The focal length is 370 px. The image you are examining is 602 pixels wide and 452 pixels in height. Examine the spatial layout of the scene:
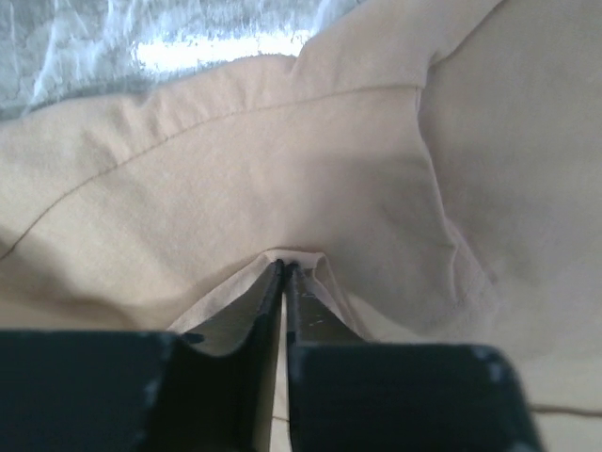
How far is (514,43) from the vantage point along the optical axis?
0.399 feet

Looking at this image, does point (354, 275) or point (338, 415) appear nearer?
point (338, 415)

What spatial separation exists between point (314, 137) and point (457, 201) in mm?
62

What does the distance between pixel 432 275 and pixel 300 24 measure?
10.9cm

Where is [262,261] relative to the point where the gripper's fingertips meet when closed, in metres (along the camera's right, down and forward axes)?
(-0.009, -0.004, 0.002)

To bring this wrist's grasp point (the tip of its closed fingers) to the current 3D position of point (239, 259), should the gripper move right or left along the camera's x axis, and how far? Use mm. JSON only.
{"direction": "left", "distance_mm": 19}

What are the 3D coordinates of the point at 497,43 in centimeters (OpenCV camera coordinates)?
(6.6, -6.2, 12.2)

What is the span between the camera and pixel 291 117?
0.428 feet

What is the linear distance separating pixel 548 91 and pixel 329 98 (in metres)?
0.076

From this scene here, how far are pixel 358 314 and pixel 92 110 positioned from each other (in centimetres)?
13.3

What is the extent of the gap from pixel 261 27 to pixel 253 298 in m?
0.093

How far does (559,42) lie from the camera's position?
0.394 ft

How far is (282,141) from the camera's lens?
134mm

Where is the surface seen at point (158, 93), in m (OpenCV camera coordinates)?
(-0.050, -0.048, 0.131)

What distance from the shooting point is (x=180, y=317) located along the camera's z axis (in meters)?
0.164

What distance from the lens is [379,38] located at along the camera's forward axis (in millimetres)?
118

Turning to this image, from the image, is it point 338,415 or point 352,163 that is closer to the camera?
point 338,415

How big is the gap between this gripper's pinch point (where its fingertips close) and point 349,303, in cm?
3.4

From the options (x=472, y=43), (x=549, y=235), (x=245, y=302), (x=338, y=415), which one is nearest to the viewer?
(x=338, y=415)

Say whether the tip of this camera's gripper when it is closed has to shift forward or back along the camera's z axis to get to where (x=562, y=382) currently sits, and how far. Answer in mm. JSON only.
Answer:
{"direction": "forward", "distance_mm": 25}

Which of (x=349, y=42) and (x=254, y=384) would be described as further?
(x=349, y=42)

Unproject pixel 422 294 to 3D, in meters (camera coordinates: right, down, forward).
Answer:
(0.052, 0.028, 0.156)

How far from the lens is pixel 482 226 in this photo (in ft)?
0.485

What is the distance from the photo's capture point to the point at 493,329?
0.543ft

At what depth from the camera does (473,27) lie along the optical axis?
11.9 cm

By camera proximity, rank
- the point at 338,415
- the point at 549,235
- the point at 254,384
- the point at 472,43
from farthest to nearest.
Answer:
the point at 549,235, the point at 472,43, the point at 254,384, the point at 338,415
